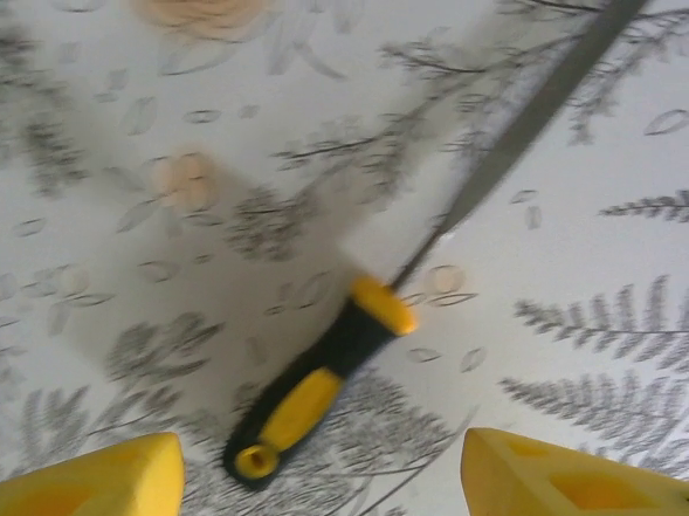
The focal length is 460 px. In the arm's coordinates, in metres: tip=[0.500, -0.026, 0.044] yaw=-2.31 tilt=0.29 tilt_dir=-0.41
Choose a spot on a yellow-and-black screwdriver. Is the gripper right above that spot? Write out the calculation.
Yellow-and-black screwdriver: at (321, 392)
Where the gripper would land: (328, 426)
Offset right in the picture ~ -0.002 m
Offset up in the picture ~ 0.008 m
Picture right, in the arm's axes = (cos(yaw), sin(yaw)) = (cos(-2.31), sin(-2.31)) = (-0.674, -0.739)
Picture up, in the arm's axes = (-sin(yaw), cos(yaw)) = (0.739, -0.674)
Move = offset right * picture right + offset up * picture up = -0.002 * (-0.674, -0.739) + 0.008 * (0.739, -0.674) = (0.007, -0.004) m
New position = tip + move = (0.500, -0.026) + (0.007, -0.004) = (0.507, -0.030) m
Distance to move = sqrt(0.007**2 + (-0.004)**2) = 0.008 m
Lined up (within 0.02 m)? 0.008 < 0.02, so yes
